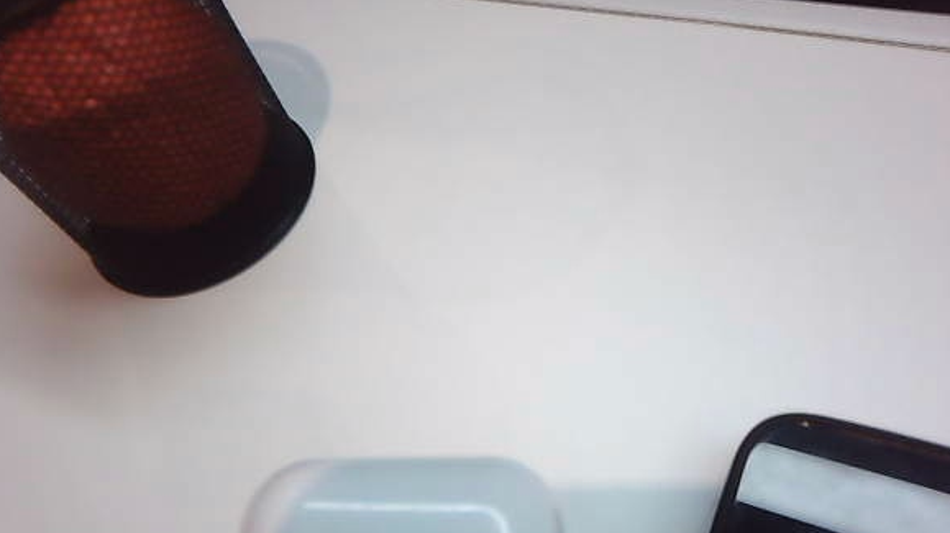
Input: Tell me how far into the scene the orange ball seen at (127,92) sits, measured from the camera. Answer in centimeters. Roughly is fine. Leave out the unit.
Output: 19
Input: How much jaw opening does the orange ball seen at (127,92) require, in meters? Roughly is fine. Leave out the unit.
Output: 0.07
